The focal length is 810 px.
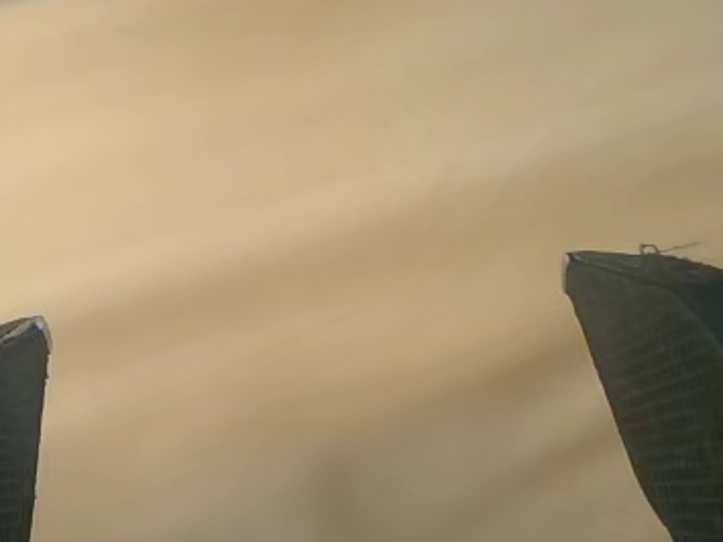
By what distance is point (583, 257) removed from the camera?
0.367ft

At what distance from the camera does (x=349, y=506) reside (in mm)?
159

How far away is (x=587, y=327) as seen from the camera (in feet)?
0.361

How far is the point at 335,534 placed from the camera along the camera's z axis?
155mm

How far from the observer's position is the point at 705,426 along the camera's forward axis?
0.081 m

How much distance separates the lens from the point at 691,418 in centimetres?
8.3
